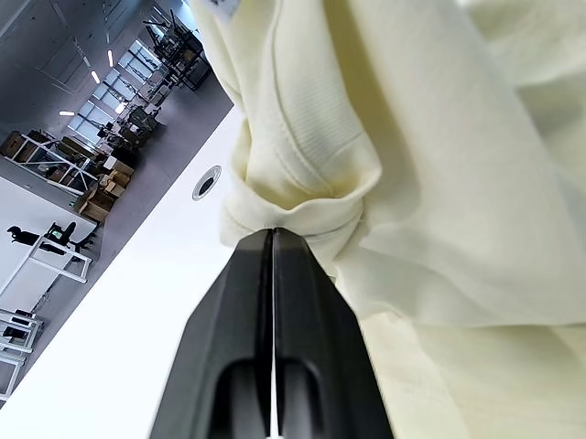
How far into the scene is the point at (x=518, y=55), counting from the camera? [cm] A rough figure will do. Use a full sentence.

Seen from the camera, the point at (x=518, y=55) lies at a depth of 12 cm.

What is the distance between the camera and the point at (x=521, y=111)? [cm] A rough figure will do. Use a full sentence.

The estimated depth of the point at (x=521, y=111) from the camera is 7 cm.

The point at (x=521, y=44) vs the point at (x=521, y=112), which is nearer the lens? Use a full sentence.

Of the point at (x=521, y=44) and the point at (x=521, y=112), the camera is closer to the point at (x=521, y=112).

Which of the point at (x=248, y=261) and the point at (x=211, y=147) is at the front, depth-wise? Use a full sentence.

Between the point at (x=248, y=261) and the point at (x=211, y=147), the one closer to the camera is the point at (x=248, y=261).

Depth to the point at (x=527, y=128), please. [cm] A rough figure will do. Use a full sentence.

From where the picture was taken, the point at (x=527, y=128) is about 7 cm away.

